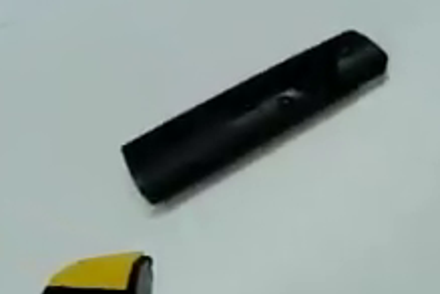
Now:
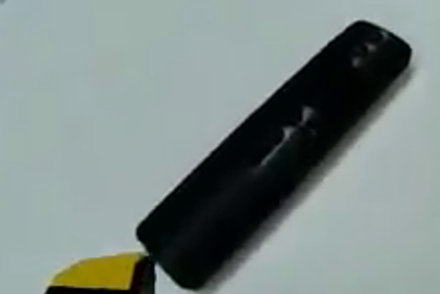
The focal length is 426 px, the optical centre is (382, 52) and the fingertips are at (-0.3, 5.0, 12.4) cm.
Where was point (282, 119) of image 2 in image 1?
[265, 92]
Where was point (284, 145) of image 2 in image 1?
[261, 111]
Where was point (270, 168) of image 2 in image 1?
[244, 125]
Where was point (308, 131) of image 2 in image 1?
[285, 105]
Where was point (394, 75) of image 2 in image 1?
[368, 78]
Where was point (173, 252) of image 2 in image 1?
[146, 178]
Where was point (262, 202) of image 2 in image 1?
[229, 149]
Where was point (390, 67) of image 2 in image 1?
[367, 71]
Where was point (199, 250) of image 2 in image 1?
[167, 181]
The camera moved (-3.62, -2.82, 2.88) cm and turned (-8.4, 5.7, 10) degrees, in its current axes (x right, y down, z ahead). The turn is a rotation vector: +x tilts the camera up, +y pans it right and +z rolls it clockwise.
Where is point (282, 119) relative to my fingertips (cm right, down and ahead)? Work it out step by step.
In image 1: (265, 92)
Lens distortion: small
With the camera's turn undone = (265, 92) rotated by (8.4, -5.7, -10) degrees = (223, 54)
Parallax in y = 54 - 119 = -65 px
Pixels from centre = 54 - 52 = 2 px
Depth = (focal length × move down - pixels from centre × move ahead) / parallax = (426 × (-2.82) - 2 × 2.88) / (-65) = (-1201.32 - 5.76) / (-65) = -1207.08 / (-65) = 18.6 cm
Right of the camera ≈ -4.5 cm
Down from the camera ≈ 3.0 cm
Offset = (right, down, depth) - fingertips = (-4.5, 3.0, 18.6) - (-0.3, 5.0, 12.4) = (-4.2, -2.0, 6.2) cm
Between the fingers? no
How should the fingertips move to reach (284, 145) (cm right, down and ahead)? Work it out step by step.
In image 1: (261, 111)
Lens distortion: small
With the camera's turn undone = (261, 111) rotated by (8.4, -5.7, -10) degrees = (223, 74)
Parallax in y = 74 - 145 = -71 px
Pixels from centre = 74 - 52 = 22 px
Depth = (focal length × move down - pixels from centre × move ahead) / parallax = (426 × (-2.82) - 22 × 2.88) / (-71) = (-1201.32 - 63.36) / (-71) = -1264.68 / (-71) = 17.8 cm
Right of the camera ≈ -4.2 cm
Down from the camera ≈ 4.0 cm
Offset = (right, down, depth) - fingertips = (-4.2, 4.0, 17.8) - (-0.3, 5.0, 12.4) = (-3.9, -1.0, 5.4) cm
Between the fingers? no
